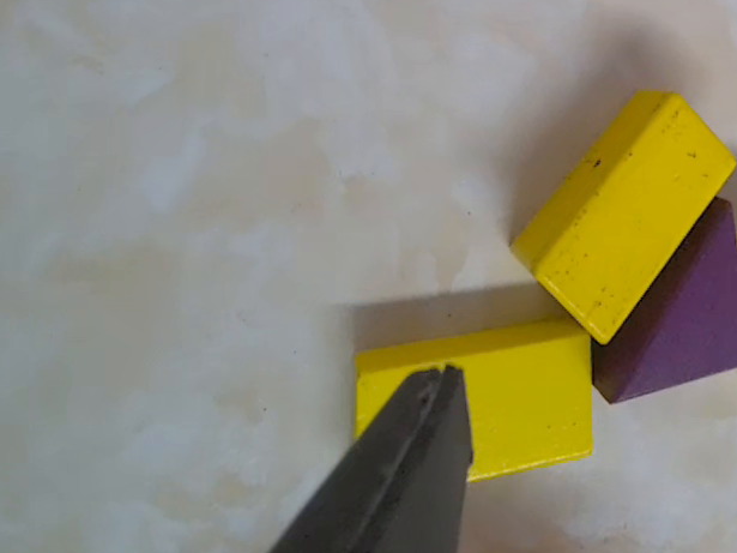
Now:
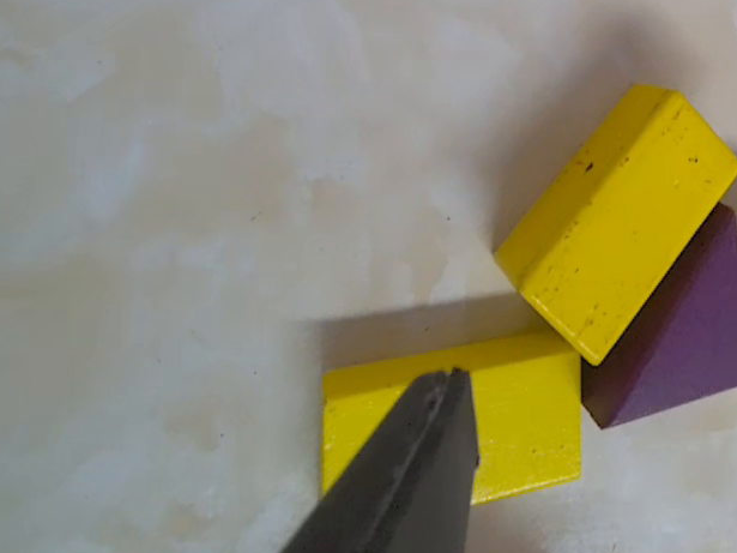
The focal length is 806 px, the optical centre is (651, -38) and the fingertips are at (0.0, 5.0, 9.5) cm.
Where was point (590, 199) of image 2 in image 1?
[597, 191]
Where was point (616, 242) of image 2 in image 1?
[621, 230]
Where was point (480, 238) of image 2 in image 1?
[499, 231]
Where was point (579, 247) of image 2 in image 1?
[587, 234]
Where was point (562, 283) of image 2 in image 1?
[572, 267]
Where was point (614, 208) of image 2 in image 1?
[619, 198]
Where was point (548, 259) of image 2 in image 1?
[559, 245]
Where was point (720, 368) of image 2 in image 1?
[720, 350]
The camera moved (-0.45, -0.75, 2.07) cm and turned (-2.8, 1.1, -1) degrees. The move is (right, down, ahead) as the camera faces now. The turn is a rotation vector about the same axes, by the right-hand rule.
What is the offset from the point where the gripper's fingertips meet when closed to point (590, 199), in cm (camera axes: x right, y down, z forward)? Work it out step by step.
In image 1: (597, 191)
Lens distortion: small
Corrected for the turn = (597, 191) rotated by (2.8, -1.1, 1) degrees = (579, 148)
Disparity in y = 148 − 199 = -51 px
Pixels from centre = 148 − (-38) = 186 px
Depth = (focal length × move down − pixels from centre × move ahead) ÷ disparity = (806 × (-0.75) − 186 × 2.07) ÷ (-51) = (-604.5 − 385.02) ÷ (-51) = -989.52 ÷ (-51) = 19.4 cm
Right of the camera ≈ -1.5 cm
Down from the camera ≈ 5.4 cm
Offset = (right, down, depth) − fingertips = (-1.5, 5.4, 19.4) − (0.0, 5.0, 9.5) = (-1.5, 0.4, 9.9) cm
Would closing now pinch that exact spot? no
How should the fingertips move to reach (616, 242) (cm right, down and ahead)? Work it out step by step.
In image 1: (621, 230)
Lens distortion: small
Corrected for the turn = (621, 230) rotated by (2.8, -1.1, 1) degrees = (602, 186)
Disparity in y = 186 − 242 = -56 px
Pixels from centre = 186 − (-38) = 224 px
Depth = (focal length × move down − pixels from centre × move ahead) ÷ disparity = (806 × (-0.75) − 224 × 2.07) ÷ (-56) = (-604.5 − 463.68) ÷ (-56) = -1068.18 ÷ (-56) = 19.1 cm
Right of the camera ≈ -0.8 cm
Down from the camera ≈ 6.2 cm
Offset = (right, down, depth) − fingertips = (-0.8, 6.2, 19.1) − (0.0, 5.0, 9.5) = (-0.8, 1.2, 9.6) cm
Would closing now pinch that exact spot? no
